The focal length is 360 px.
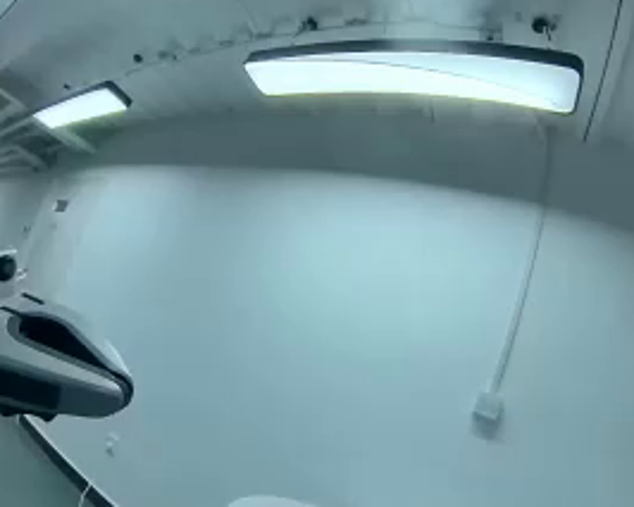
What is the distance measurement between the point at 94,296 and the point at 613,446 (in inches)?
110.29

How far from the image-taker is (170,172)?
91.82 inches

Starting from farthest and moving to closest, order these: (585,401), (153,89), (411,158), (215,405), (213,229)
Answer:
(153,89), (213,229), (411,158), (215,405), (585,401)

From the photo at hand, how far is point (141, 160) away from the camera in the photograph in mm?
2550

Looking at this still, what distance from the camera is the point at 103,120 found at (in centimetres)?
287.5

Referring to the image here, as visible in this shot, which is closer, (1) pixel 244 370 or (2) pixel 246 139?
(1) pixel 244 370

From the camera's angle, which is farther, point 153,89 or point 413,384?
point 153,89

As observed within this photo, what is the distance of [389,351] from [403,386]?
14.9 centimetres

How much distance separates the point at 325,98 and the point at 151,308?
146.4 cm

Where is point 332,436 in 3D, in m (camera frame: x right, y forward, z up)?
(0.056, 1.238, -0.692)

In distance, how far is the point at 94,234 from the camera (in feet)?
7.97

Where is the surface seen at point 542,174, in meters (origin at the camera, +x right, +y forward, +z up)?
(0.937, 1.401, 0.371)

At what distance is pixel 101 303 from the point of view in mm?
2093

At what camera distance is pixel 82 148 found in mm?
2844

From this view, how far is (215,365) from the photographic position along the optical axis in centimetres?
157.1

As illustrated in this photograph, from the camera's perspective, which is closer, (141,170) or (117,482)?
(117,482)

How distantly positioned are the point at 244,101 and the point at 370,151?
0.92m

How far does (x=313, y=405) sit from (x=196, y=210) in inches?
51.70

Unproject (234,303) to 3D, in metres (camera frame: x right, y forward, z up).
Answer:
(-0.391, 1.677, -0.229)

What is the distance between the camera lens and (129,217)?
231.7 cm

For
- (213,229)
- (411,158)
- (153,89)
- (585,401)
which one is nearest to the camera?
(585,401)

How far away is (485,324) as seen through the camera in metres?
1.22

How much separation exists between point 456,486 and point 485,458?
143mm
